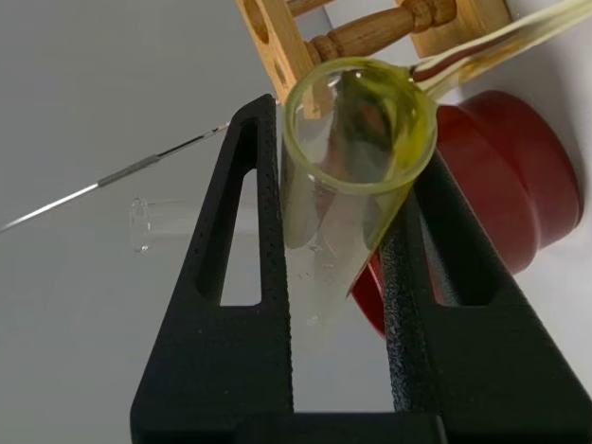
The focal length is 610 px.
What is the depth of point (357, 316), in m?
0.464
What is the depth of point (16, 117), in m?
0.412
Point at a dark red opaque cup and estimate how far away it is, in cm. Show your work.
Location: (501, 150)
Endpoints: (471, 97), (553, 242)
Span in pixels = sqrt((553 - 471)^2 + (242 - 97)^2) = 167 px
True span: about 6.7 cm
Distance from the camera = focal length * true span / span in pixels = 610 * 6.7 / 167 = 24.5 cm
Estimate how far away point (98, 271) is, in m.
0.429
